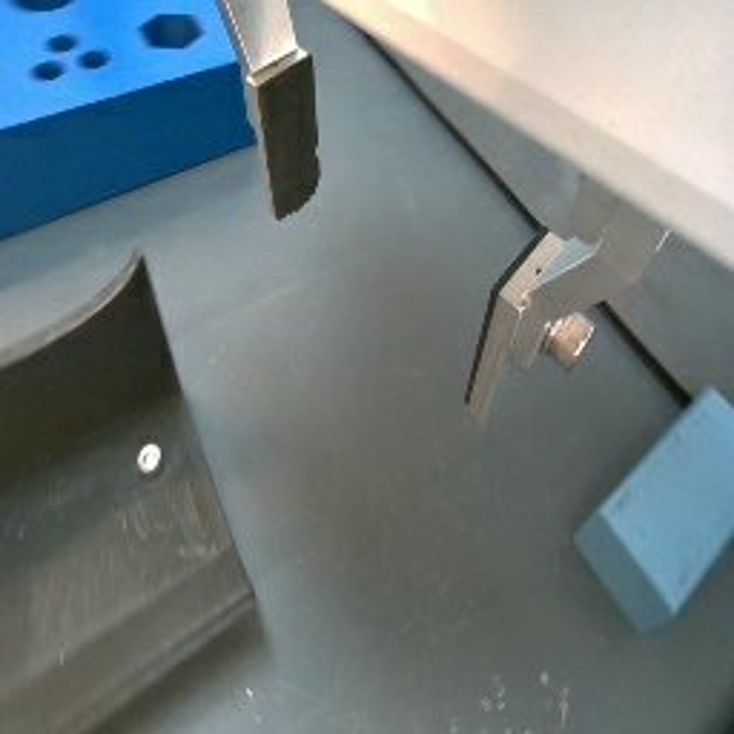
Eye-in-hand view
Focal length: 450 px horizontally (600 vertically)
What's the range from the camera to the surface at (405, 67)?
40.0 cm
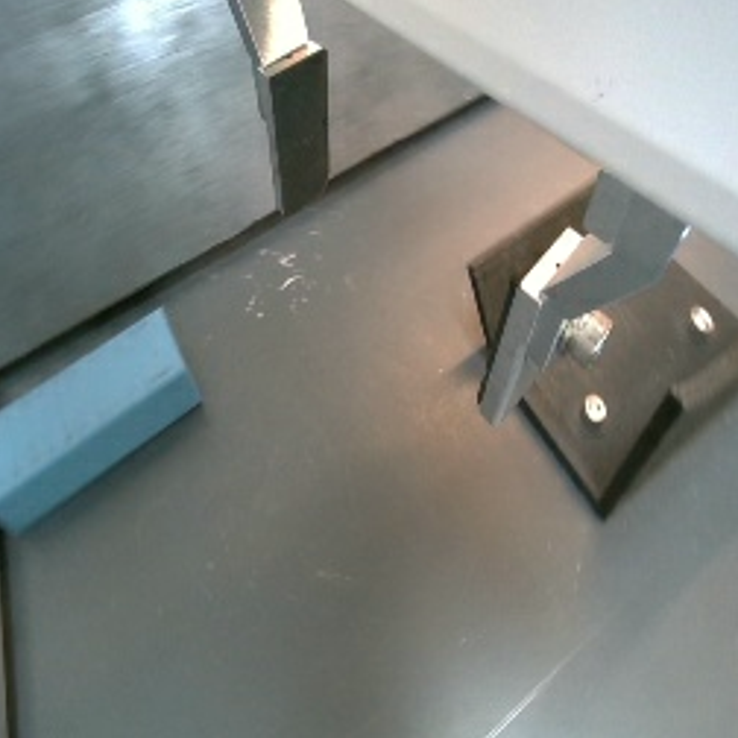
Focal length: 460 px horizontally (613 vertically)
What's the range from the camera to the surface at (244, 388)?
25.3 cm
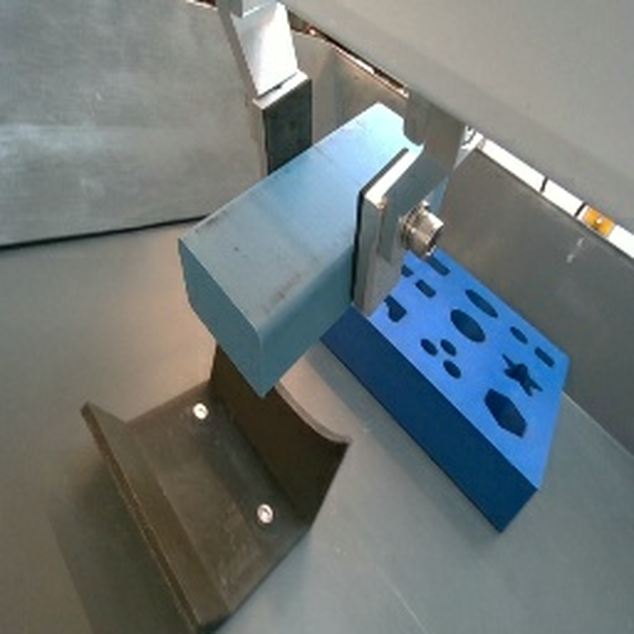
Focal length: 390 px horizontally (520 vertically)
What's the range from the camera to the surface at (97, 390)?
28.1 cm
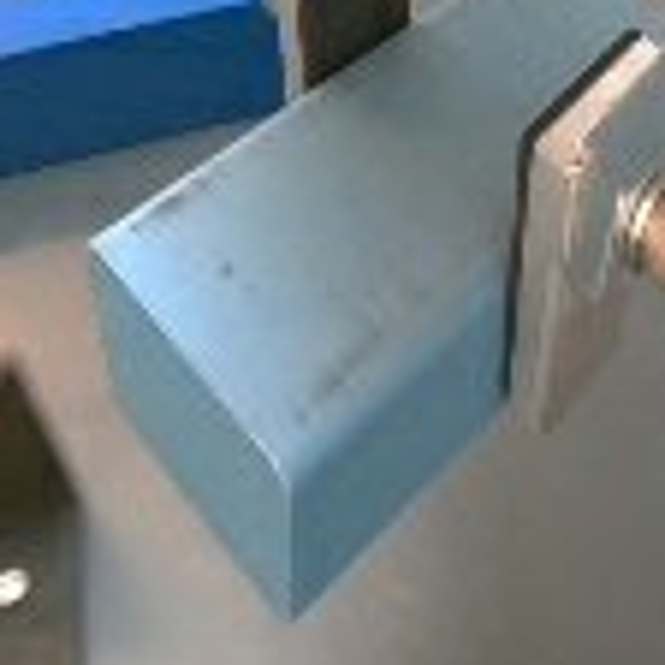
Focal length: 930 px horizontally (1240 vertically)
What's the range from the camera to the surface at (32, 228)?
42.4 cm
